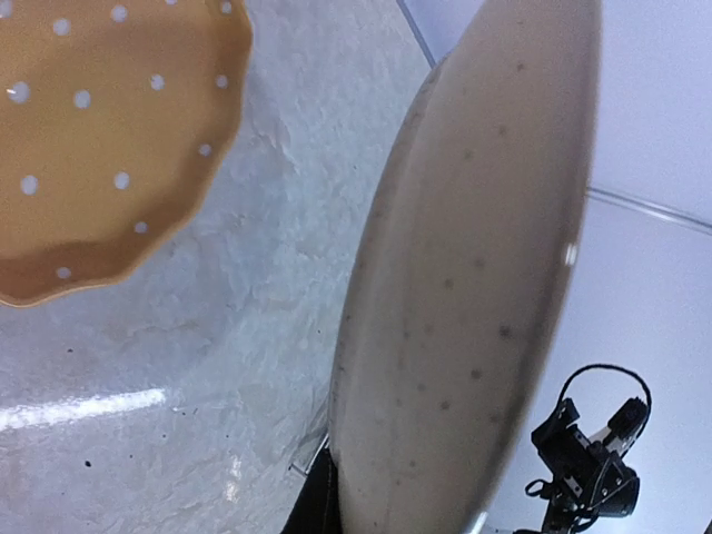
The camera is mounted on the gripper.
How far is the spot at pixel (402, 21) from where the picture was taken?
About 37 cm
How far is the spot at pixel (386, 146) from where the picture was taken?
About 42 cm
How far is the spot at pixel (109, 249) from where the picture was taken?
About 16 cm
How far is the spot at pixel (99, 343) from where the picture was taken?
About 18 cm
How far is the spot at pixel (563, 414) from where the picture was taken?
About 42 cm
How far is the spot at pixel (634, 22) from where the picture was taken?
About 27 cm
